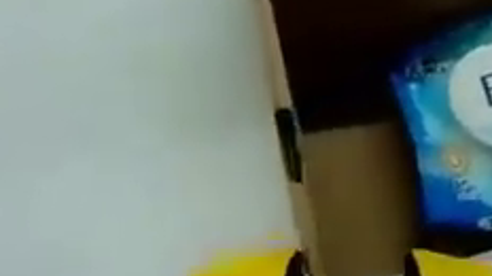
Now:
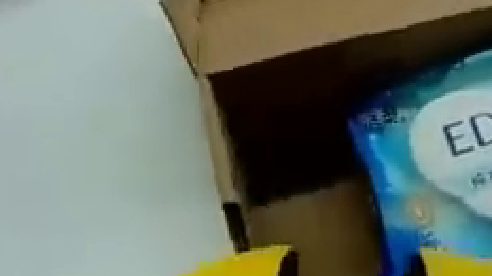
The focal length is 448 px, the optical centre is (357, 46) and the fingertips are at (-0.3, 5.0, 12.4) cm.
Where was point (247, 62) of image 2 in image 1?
out of view
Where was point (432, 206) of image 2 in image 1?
[468, 154]
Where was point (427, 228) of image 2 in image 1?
[461, 176]
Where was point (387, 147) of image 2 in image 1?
[426, 97]
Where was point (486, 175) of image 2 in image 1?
out of view
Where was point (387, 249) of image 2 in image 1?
[423, 195]
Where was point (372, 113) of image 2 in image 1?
[412, 64]
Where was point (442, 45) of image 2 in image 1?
out of view
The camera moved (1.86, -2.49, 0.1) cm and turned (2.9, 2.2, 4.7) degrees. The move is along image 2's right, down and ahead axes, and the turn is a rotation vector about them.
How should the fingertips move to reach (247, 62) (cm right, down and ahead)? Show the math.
Same point in image 1: out of view, so can't triangulate
Depth by eye ≈ 19.4 cm
Right of the camera = (x - centre x) · depth / focal length = (247 - 357) · 19.4 / 448 = -4.8 cm
Down from the camera = (y - centre y) · depth / focal length = (62 - 46) · 19.4 / 448 = 0.7 cm
From the fingertips = (right, down, depth) - fingertips = (-4.8, 0.7, 19.4) - (-0.3, 5.0, 12.4) = (-4.5, -4.3, 7.0) cm
Between the fingers? no
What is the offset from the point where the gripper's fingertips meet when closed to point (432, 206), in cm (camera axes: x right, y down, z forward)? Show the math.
Same point in image 1: (468, 154)
Lens distortion: too large to triangulate
Depth by eye ≈ 19.9 cm
Right of the camera ≈ 3.6 cm
Down from the camera ≈ 7.5 cm
From the fingertips = (right, down, depth) - fingertips = (3.6, 7.5, 19.9) - (-0.3, 5.0, 12.4) = (3.9, 2.5, 7.5) cm
Between the fingers? no
